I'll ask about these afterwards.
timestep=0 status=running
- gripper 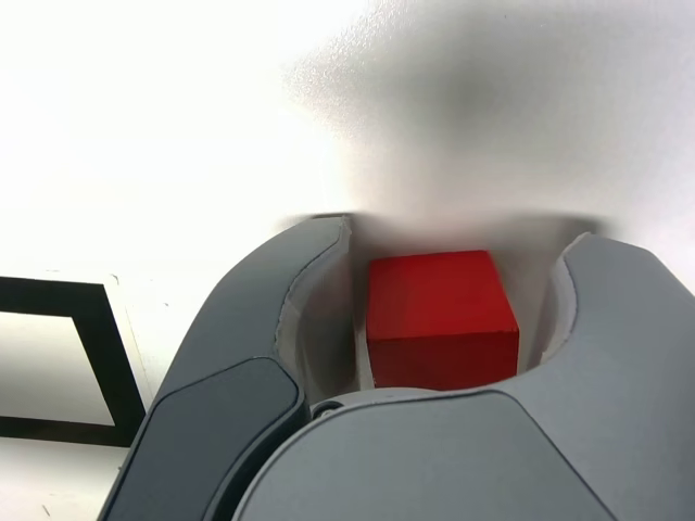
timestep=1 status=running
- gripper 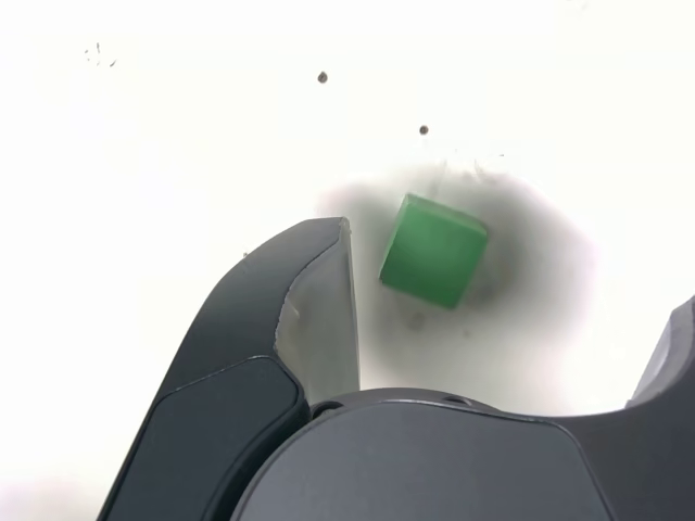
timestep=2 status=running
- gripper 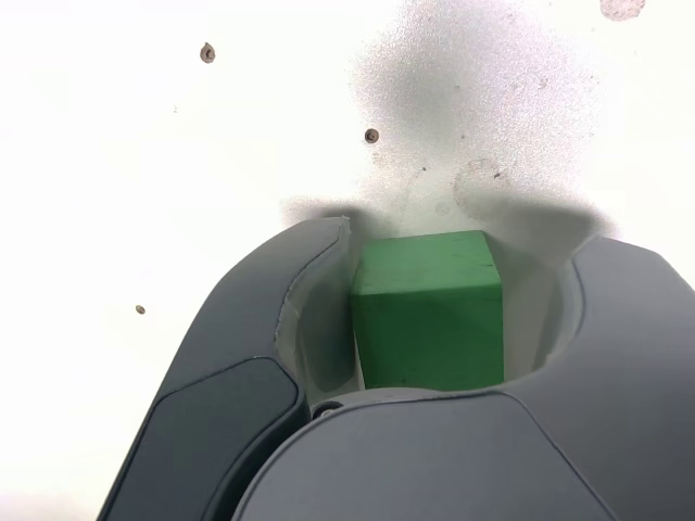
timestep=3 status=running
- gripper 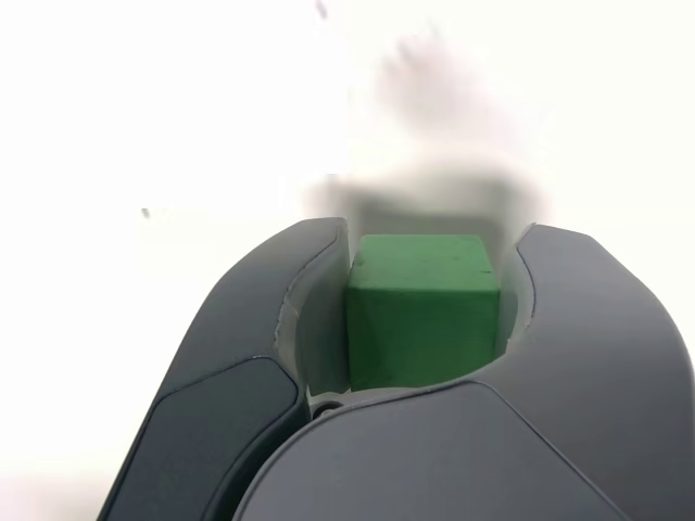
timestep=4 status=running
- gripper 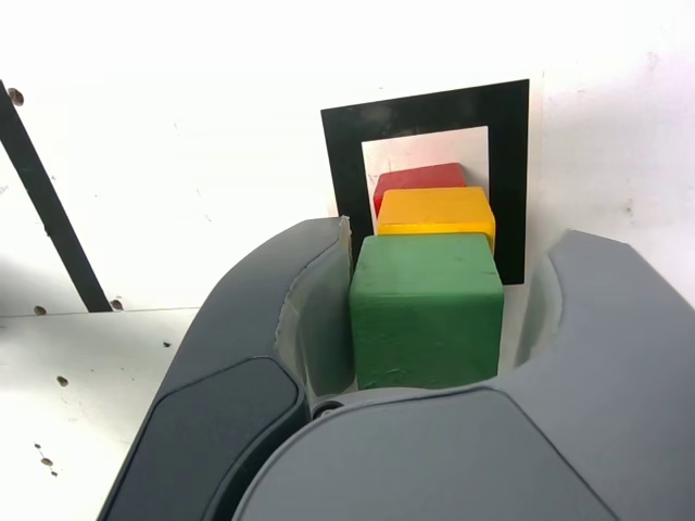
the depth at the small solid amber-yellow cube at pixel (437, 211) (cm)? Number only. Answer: 15.3
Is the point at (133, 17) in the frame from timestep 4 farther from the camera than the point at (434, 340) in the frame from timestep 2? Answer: Yes.
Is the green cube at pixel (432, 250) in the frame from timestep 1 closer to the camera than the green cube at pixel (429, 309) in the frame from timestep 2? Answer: No.
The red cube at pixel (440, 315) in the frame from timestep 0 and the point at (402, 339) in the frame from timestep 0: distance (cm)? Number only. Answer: 1.4
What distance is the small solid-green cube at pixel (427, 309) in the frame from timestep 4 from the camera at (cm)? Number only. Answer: 11.2
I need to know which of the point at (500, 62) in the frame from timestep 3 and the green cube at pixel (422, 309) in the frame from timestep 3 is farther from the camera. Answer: point at (500, 62) in the frame from timestep 3
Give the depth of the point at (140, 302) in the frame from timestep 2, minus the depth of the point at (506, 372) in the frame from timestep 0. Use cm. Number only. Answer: 6.4
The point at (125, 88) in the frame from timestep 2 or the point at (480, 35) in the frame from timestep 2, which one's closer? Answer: point at (480, 35) in the frame from timestep 2
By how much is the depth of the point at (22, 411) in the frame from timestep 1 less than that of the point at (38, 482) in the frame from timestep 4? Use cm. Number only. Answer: 9.3
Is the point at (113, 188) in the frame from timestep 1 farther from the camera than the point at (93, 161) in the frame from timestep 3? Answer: Yes.
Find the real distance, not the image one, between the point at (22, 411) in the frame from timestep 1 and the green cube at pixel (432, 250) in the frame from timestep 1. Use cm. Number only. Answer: 32.7
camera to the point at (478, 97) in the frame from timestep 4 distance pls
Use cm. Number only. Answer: 19.6
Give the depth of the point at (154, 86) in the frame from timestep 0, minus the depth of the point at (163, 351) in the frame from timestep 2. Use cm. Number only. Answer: -7.0
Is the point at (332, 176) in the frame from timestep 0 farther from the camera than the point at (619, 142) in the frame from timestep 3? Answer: No.
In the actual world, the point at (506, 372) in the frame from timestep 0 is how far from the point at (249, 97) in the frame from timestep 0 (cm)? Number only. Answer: 10.5
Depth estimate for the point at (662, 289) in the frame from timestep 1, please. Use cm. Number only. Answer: 22.7
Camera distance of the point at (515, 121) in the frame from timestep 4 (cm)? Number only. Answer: 19.8
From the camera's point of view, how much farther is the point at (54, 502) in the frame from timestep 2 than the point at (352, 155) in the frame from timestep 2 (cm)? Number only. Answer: 11.2
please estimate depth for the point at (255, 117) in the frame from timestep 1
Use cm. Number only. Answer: 22.8
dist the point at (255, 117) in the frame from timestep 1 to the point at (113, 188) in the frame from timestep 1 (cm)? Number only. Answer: 9.8
